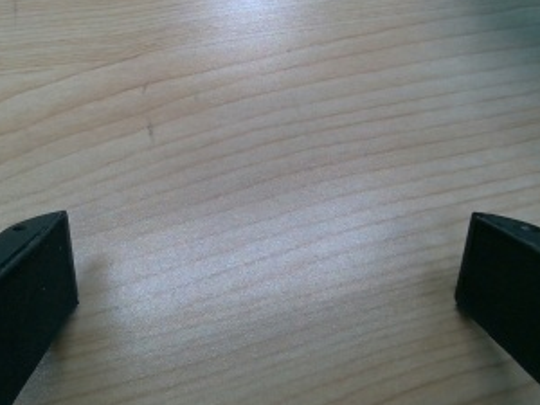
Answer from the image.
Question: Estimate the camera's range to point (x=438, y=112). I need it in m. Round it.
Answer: about 0.13 metres

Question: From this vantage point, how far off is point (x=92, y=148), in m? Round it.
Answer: about 0.11 metres

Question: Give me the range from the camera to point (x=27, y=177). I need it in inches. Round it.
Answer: about 4 inches

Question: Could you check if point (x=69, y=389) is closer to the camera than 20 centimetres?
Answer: yes

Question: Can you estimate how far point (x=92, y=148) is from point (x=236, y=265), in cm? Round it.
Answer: about 6 centimetres

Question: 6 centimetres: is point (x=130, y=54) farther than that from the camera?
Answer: yes

